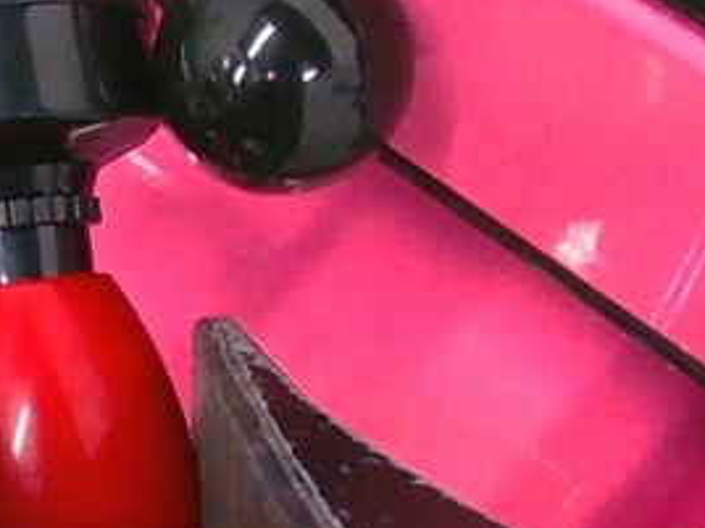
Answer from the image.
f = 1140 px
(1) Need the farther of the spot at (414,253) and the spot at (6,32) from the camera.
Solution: The spot at (414,253)
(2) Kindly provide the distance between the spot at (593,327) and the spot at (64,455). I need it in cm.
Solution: Approximately 11 centimeters
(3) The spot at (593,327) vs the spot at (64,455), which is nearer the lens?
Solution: The spot at (64,455)
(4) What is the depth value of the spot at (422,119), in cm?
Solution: Approximately 15 centimeters
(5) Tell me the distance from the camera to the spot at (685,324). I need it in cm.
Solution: Approximately 16 centimeters
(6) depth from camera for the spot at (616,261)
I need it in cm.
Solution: Approximately 15 centimeters
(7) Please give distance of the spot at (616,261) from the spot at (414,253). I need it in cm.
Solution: Approximately 7 centimeters
